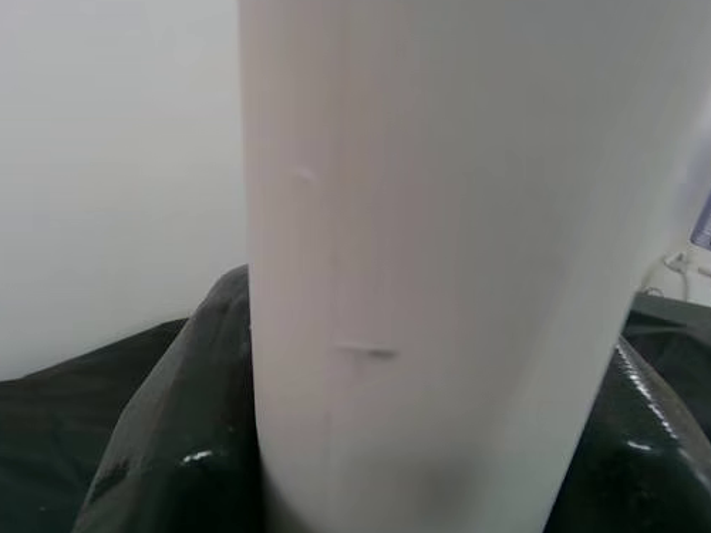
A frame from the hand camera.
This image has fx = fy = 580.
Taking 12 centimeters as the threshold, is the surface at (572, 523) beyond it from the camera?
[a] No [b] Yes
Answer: [a] No
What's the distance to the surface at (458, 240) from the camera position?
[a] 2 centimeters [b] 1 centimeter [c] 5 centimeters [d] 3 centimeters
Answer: [c] 5 centimeters
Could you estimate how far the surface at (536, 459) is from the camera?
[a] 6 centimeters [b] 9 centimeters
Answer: [a] 6 centimeters
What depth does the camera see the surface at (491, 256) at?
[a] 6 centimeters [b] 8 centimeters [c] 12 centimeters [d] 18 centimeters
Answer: [a] 6 centimeters
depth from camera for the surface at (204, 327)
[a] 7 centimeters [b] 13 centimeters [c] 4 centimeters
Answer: [a] 7 centimeters
